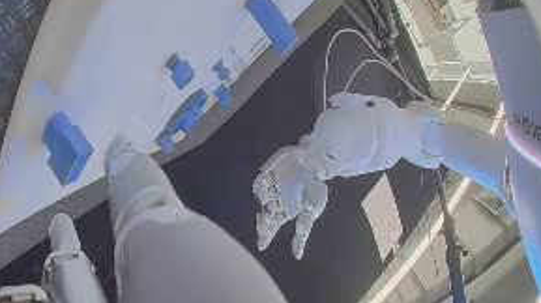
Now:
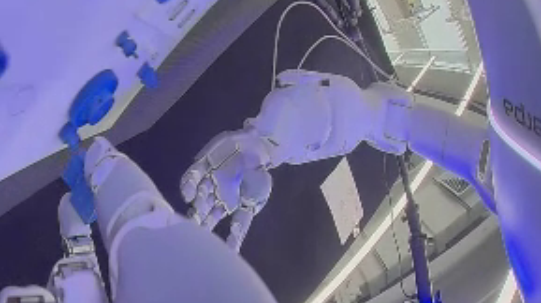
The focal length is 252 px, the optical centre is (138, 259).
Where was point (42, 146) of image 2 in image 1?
[141, 148]
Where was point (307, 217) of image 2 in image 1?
[349, 234]
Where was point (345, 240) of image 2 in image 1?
[384, 257]
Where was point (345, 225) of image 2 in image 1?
[385, 242]
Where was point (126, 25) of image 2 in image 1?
[223, 54]
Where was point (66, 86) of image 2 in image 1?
[175, 99]
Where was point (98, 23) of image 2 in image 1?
[211, 53]
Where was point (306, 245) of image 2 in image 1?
[347, 262]
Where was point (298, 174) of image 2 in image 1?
[340, 191]
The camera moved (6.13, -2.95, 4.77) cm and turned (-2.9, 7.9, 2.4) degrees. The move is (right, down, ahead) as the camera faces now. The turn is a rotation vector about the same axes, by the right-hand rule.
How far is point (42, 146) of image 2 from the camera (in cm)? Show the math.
Same point in image 1: (141, 148)
Lens distortion: too large to triangulate
Depth: about 25.1 cm
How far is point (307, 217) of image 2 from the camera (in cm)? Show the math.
Same point in image 1: (349, 234)
Lens distortion: too large to triangulate
Depth: about 104.5 cm
